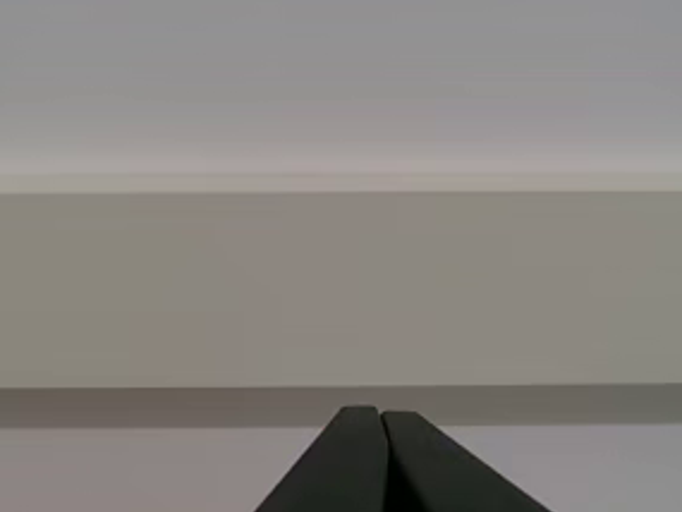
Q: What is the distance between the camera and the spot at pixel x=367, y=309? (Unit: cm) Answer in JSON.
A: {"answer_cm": 42.5}
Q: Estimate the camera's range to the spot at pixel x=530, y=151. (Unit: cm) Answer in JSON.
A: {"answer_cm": 41.8}
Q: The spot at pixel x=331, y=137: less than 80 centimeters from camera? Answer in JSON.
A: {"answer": true}
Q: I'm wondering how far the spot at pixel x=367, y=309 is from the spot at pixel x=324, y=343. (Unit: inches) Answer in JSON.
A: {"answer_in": 1.0}
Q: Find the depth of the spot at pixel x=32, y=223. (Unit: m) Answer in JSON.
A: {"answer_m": 0.405}
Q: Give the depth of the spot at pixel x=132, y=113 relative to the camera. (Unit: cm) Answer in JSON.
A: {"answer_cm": 40.7}
